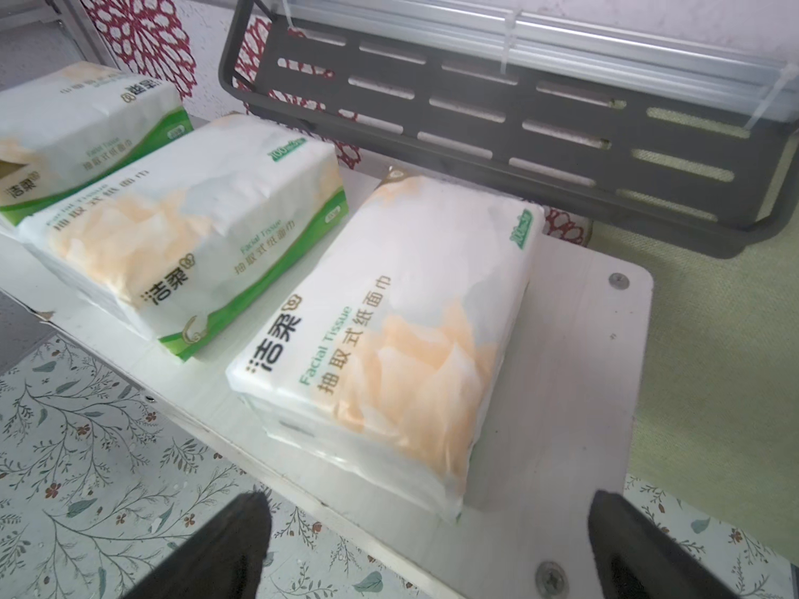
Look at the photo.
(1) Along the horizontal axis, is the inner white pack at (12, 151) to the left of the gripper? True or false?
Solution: true
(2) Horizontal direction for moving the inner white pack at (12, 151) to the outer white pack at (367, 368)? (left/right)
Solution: right
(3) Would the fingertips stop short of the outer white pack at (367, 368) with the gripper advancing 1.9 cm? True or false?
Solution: true
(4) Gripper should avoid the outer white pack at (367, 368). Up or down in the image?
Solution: down
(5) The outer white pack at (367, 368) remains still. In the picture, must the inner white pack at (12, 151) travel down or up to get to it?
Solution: down
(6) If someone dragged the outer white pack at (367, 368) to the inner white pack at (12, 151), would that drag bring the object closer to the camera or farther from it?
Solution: farther
